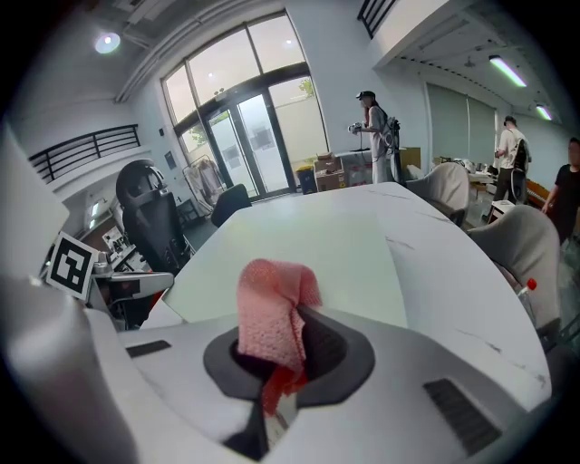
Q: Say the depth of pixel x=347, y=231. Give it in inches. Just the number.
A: 11.1
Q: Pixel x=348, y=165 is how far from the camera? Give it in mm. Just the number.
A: 2127
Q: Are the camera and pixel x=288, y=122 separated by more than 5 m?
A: No.
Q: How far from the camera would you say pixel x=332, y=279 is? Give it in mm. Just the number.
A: 193
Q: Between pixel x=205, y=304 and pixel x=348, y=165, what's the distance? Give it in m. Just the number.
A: 2.600
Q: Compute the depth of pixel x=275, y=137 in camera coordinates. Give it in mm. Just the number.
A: 2596
